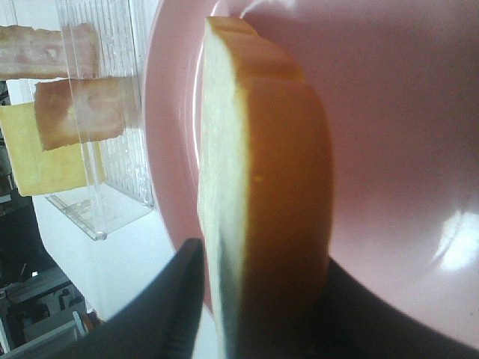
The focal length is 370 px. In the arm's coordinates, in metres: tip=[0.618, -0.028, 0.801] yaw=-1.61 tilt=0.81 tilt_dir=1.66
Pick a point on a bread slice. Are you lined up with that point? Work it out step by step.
Bread slice: pixel (261, 186)
Going straight down, the gripper lands at: (338, 197)
Error right in the picture ~ 0.023 m (measured in the arm's xy plane; from this camera angle, the point appears left of the landing spot)
Error up in the picture ~ 0.045 m
Picture right, in the arm's axes = (cos(yaw), sin(yaw)) = (cos(-1.61), sin(-1.61)) = (-0.039, -0.999)
Picture up, in the arm's axes = (-sin(yaw), cos(yaw)) = (0.999, -0.039)
Move = error right * picture right + error up * picture up = 0.023 * (-0.039, -0.999) + 0.045 * (0.999, -0.039) = (0.044, -0.025) m
Goal = tip + move = (0.618, -0.028) + (0.044, -0.025) = (0.662, -0.053) m
Length of the move = sqrt(0.044**2 + (-0.025)**2) = 0.051 m
Lined up (within 0.02 m)? 0.051 >= 0.02, so no
